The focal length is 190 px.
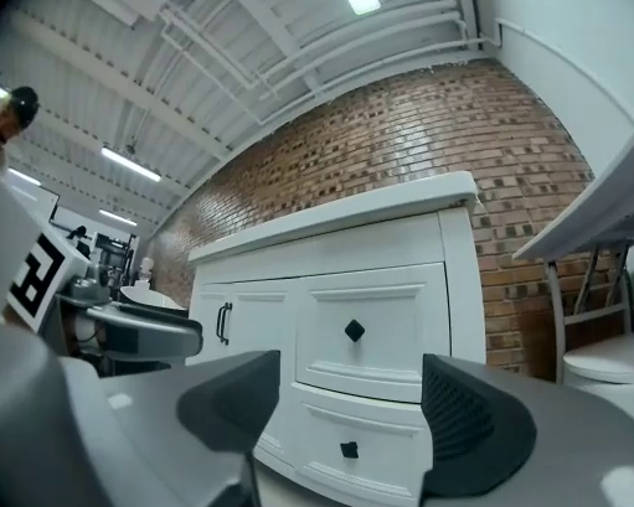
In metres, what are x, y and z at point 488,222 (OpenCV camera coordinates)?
(0.669, -0.135, 0.555)

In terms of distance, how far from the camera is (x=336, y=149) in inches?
48.24

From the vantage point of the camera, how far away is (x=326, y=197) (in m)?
1.130

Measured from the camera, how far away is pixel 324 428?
0.884 ft

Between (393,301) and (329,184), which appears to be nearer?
(393,301)

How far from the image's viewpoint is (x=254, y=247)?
54.3 centimetres

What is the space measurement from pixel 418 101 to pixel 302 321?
4.782ft

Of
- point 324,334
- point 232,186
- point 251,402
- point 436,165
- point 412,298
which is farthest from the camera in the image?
point 232,186

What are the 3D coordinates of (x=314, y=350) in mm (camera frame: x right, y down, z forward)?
(-9, 189, 341)

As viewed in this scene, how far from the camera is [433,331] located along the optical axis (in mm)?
229

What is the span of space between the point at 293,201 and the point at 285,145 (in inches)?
30.51

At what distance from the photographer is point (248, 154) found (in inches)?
88.29

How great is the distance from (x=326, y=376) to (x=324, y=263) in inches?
8.73

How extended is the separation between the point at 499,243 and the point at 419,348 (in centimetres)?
62.9

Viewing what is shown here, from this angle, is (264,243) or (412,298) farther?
(264,243)

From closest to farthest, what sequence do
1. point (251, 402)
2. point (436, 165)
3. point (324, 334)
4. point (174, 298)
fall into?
point (251, 402), point (324, 334), point (436, 165), point (174, 298)

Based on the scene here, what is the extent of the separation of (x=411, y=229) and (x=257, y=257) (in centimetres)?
41.6

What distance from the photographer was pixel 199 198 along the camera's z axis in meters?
3.080

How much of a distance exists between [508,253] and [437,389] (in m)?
0.777

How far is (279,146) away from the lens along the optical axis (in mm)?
1762

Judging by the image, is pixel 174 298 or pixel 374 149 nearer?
pixel 374 149

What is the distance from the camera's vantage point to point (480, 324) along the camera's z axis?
0.627 feet

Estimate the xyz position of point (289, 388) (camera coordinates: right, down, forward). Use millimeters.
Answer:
(-66, 283, 343)
